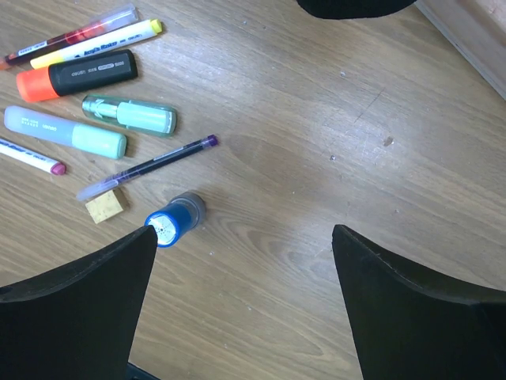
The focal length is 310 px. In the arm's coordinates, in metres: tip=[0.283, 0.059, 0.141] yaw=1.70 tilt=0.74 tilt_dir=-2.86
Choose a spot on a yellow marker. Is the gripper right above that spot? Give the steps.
Yellow marker: pixel (96, 47)
Going straight down, the gripper lands at: (267, 193)
Gap right in the picture ≈ -0.145 m
Gap up in the picture ≈ 0.127 m
Picture right, in the arm's axes = (cos(yaw), sin(yaw)) = (cos(1.70), sin(1.70)) = (-0.129, 0.992)
Picture up, in the arm's axes = (-sin(yaw), cos(yaw)) = (-0.992, -0.129)
Move = gap right * picture right + gap up * picture up = -0.145 * (-0.129, 0.992) + 0.127 * (-0.992, -0.129) = (-0.107, -0.160) m
Goal = tip + move = (0.283, 0.059) + (-0.107, -0.160) = (0.176, -0.101) m
Distance to move = sqrt((-0.107)^2 + (-0.160)^2) = 0.192 m
Lined up (within 0.02 m)? 0.192 >= 0.02, so no
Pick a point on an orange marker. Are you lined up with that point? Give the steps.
Orange marker: pixel (80, 77)
Going straight down, the gripper lands at: (267, 193)
Gap right in the picture ≈ -0.159 m
Gap up in the picture ≈ 0.101 m
Picture right, in the arm's axes = (cos(yaw), sin(yaw)) = (cos(1.70), sin(1.70)) = (-0.129, 0.992)
Picture up, in the arm's axes = (-sin(yaw), cos(yaw)) = (-0.992, -0.129)
Move = gap right * picture right + gap up * picture up = -0.159 * (-0.129, 0.992) + 0.101 * (-0.992, -0.129) = (-0.080, -0.171) m
Goal = tip + move = (0.283, 0.059) + (-0.080, -0.171) = (0.203, -0.112) m
Distance to move = sqrt((-0.080)^2 + (-0.171)^2) = 0.189 m
Lined up (within 0.02 m)? 0.189 >= 0.02, so no
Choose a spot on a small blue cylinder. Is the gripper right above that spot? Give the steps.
Small blue cylinder: pixel (172, 219)
Going straight down, the gripper lands at: (267, 193)
Gap right in the picture ≈ -0.062 m
Gap up in the picture ≈ -0.011 m
Picture right, in the arm's axes = (cos(yaw), sin(yaw)) = (cos(1.70), sin(1.70)) = (-0.129, 0.992)
Picture up, in the arm's axes = (-sin(yaw), cos(yaw)) = (-0.992, -0.129)
Move = gap right * picture right + gap up * picture up = -0.062 * (-0.129, 0.992) + (-0.011) * (-0.992, -0.129) = (0.019, -0.060) m
Goal = tip + move = (0.283, 0.059) + (0.019, -0.060) = (0.302, -0.001) m
Distance to move = sqrt(0.019^2 + (-0.060)^2) = 0.063 m
Lined up (within 0.02 m)? 0.063 >= 0.02, so no
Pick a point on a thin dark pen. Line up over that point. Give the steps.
Thin dark pen: pixel (151, 165)
Going straight down, the gripper lands at: (267, 193)
Gap right in the picture ≈ -0.103 m
Gap up in the picture ≈ 0.024 m
Picture right, in the arm's axes = (cos(yaw), sin(yaw)) = (cos(1.70), sin(1.70)) = (-0.129, 0.992)
Picture up, in the arm's axes = (-sin(yaw), cos(yaw)) = (-0.992, -0.129)
Move = gap right * picture right + gap up * picture up = -0.103 * (-0.129, 0.992) + 0.024 * (-0.992, -0.129) = (-0.011, -0.105) m
Goal = tip + move = (0.283, 0.059) + (-0.011, -0.105) = (0.272, -0.046) m
Distance to move = sqrt((-0.011)^2 + (-0.105)^2) = 0.106 m
Lined up to begin with (within 0.02 m)? 0.106 >= 0.02, so no
